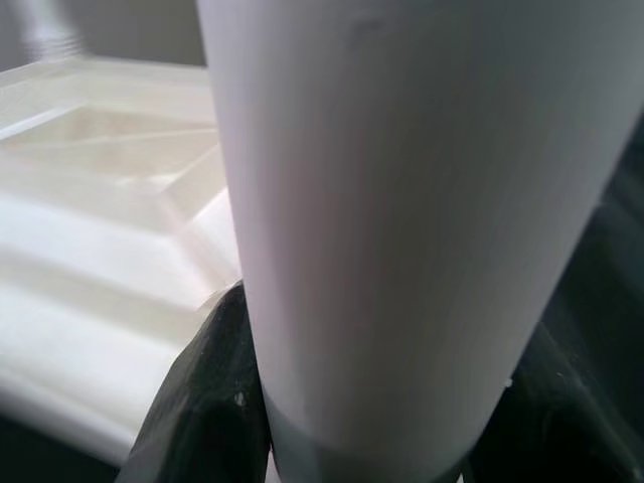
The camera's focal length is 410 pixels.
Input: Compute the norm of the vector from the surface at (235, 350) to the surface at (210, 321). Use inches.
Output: approximately 0.3 in
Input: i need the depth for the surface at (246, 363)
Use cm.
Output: approximately 6.1 cm
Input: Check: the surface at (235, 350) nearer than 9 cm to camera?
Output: yes
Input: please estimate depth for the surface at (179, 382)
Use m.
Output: approximately 0.060 m
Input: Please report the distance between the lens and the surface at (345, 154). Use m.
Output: approximately 0.049 m
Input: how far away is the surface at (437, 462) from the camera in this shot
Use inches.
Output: approximately 2.3 in
